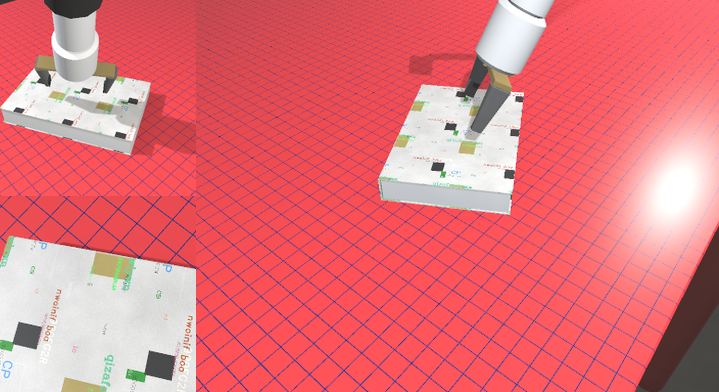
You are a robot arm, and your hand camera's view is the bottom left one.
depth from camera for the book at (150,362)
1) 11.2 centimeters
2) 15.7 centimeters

2

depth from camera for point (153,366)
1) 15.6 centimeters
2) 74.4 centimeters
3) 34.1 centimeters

1

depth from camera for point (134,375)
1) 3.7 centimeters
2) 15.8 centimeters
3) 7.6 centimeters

2

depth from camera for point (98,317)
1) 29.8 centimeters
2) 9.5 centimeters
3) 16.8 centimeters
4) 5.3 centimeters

3

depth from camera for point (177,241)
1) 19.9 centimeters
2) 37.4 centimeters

1

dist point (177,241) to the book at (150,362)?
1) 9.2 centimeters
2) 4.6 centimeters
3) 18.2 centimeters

1

